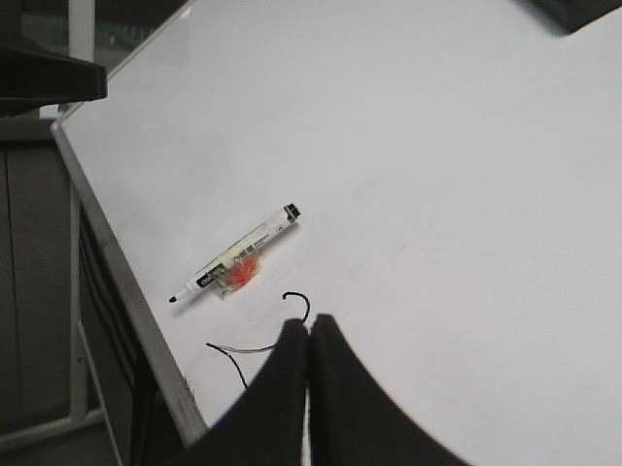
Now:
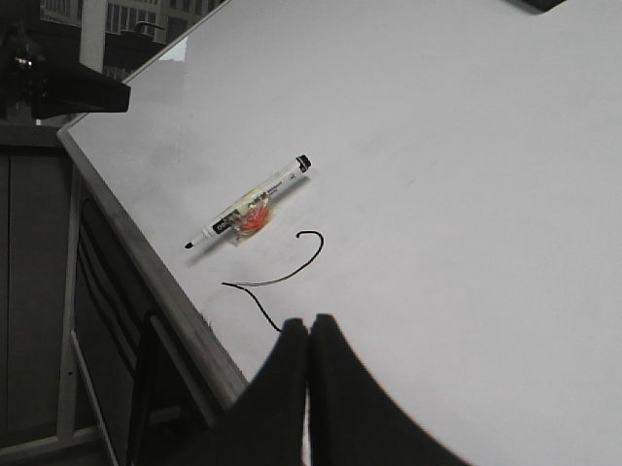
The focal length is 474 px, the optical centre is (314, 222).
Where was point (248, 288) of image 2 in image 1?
[232, 355]
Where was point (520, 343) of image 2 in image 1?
out of view
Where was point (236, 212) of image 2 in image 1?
[221, 266]
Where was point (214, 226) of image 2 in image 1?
[198, 281]
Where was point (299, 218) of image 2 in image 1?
[287, 275]
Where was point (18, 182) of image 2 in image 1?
[16, 179]
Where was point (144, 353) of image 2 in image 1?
[140, 377]
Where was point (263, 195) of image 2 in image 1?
[249, 248]
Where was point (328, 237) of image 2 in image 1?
[314, 302]
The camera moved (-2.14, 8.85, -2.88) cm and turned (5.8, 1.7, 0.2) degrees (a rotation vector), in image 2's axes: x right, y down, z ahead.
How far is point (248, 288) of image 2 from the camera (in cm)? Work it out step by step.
Match in image 1: (232, 355)
Lens distortion: small
Corrected for the turn = (232, 355) rotated by (-5.8, -1.7, -0.2) degrees = (215, 410)
Disparity in y = 410 − 288 = 122 px
Pixels from centre = 410 − 222 = 188 px
Depth = (focal length × move down − pixels from centre × move ahead) ÷ disparity = (474 × 8.85 − 188 × (-2.88)) ÷ 122 = (4194.9 − (-541.44)) ÷ 122 = 4736.34 ÷ 122 = 38.8 cm
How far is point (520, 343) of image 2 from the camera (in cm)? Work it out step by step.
Match in image 1: out of view, so can't triangulate
Depth by eye ≈ 26.9 cm
